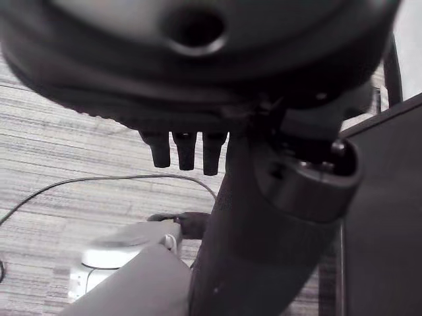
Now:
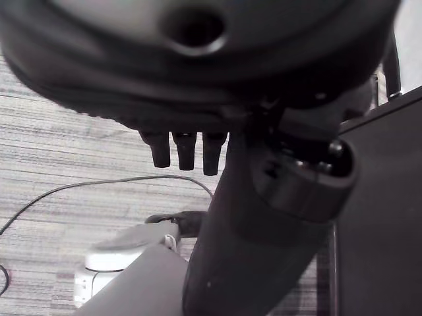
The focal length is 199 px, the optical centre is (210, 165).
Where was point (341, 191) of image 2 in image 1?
[346, 190]
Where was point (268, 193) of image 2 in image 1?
[271, 194]
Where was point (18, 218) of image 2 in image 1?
[18, 210]
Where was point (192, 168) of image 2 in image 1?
on the gripper
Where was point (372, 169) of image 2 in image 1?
[378, 168]
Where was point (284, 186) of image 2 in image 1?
[288, 187]
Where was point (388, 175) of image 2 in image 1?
[394, 173]
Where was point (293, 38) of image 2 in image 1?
on the gripper
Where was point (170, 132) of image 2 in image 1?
on the gripper
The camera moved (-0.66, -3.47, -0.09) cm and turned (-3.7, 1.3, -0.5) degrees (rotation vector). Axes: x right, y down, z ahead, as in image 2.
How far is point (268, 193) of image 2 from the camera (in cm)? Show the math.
In image 1: (271, 194)
Lens distortion: small
Corrected for the turn = (271, 194) rotated by (3.7, -1.3, 0.5) degrees = (265, 181)
Shift in y = 181 - 193 = -12 px
Pixels from centre = 181 - 165 = 16 px
Depth = (focal length * move down - pixels from centre * move ahead) / shift = (199 * (-3.47) - 16 * (-0.09)) / (-12) = (-690.53 - (-1.44)) / (-12) = -689.09 / (-12) = 57.4 cm
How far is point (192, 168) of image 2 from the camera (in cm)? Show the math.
In image 1: it moves with the camera, so can't triangulate
Estimated depth ~ 7.6 cm
